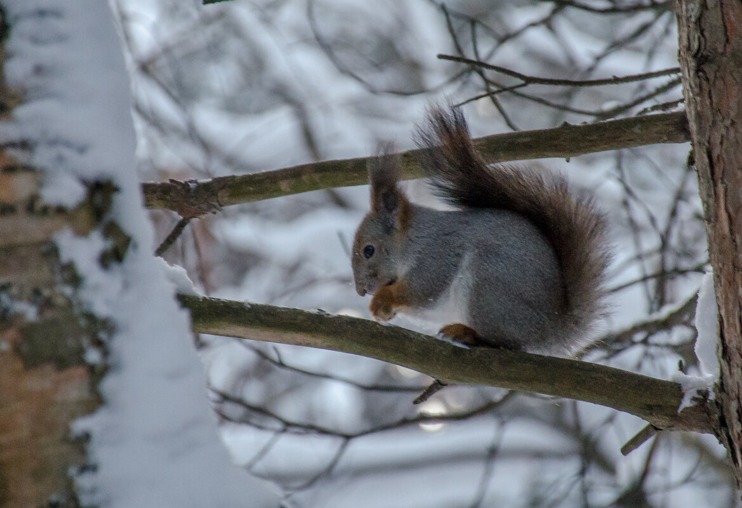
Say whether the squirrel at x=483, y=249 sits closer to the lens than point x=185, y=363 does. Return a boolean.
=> false
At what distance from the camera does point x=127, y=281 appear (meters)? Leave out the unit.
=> 0.418
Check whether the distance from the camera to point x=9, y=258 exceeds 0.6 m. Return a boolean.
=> false
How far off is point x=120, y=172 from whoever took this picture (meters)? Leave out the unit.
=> 0.417
